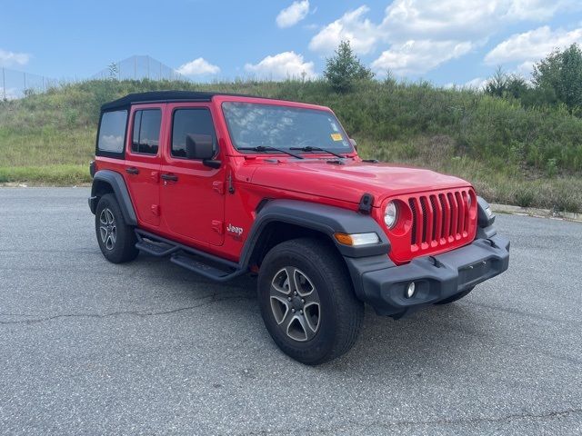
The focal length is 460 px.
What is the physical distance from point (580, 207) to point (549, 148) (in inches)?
246

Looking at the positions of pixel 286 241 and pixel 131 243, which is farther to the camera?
pixel 131 243

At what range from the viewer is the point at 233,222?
369 cm

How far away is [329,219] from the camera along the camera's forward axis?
2857 mm

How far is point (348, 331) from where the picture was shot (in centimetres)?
285

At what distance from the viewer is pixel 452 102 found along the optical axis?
20750 millimetres

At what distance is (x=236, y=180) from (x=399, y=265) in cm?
143

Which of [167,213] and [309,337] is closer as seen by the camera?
[309,337]

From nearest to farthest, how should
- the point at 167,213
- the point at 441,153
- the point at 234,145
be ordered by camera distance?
1. the point at 234,145
2. the point at 167,213
3. the point at 441,153

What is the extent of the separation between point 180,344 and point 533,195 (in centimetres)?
918

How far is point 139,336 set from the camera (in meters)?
3.55

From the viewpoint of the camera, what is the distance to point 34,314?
155 inches

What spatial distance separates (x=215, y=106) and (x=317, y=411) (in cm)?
253

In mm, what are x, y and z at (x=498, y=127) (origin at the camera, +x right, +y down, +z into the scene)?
(7862, -3423, 17469)

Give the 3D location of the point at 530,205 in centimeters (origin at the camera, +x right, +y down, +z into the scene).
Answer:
(523, -27, 1008)

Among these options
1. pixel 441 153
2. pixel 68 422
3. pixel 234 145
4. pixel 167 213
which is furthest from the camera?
pixel 441 153

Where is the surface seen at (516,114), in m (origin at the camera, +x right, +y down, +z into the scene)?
(8.74, -4.01, 17.92)

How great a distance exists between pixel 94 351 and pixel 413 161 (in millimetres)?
14434

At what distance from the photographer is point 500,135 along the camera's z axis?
1691 centimetres

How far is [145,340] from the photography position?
3488 mm

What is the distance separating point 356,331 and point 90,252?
4.21 meters

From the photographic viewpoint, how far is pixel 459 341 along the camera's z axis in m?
3.55

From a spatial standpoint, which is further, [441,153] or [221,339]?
[441,153]
